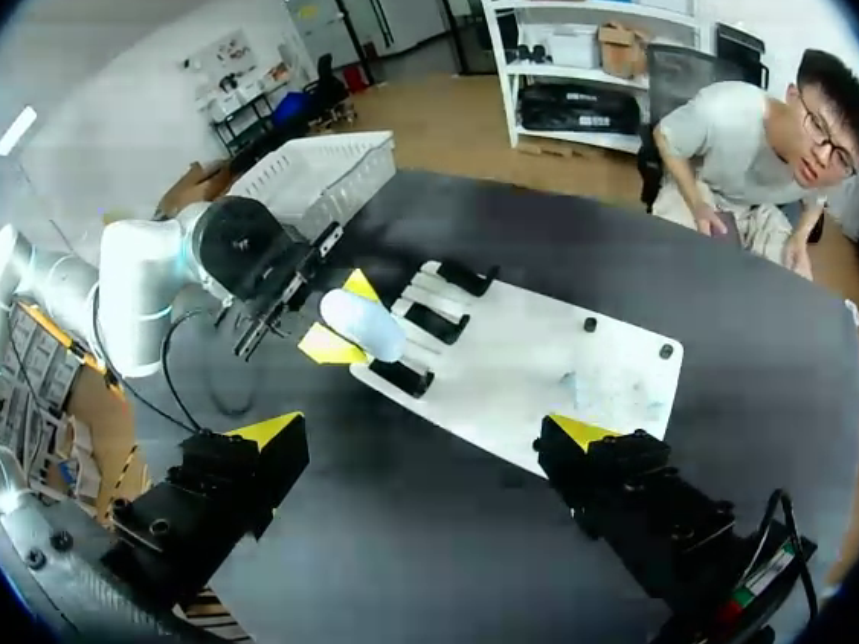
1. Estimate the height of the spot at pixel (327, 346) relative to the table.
12.6 cm
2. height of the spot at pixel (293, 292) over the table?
12.3 cm
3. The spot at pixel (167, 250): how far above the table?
18.1 cm
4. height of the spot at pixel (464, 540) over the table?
0.0 cm
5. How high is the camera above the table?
27.3 cm
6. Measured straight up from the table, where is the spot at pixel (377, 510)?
0.0 cm
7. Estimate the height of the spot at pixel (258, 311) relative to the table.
13.3 cm
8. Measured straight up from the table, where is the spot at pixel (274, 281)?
13.6 cm
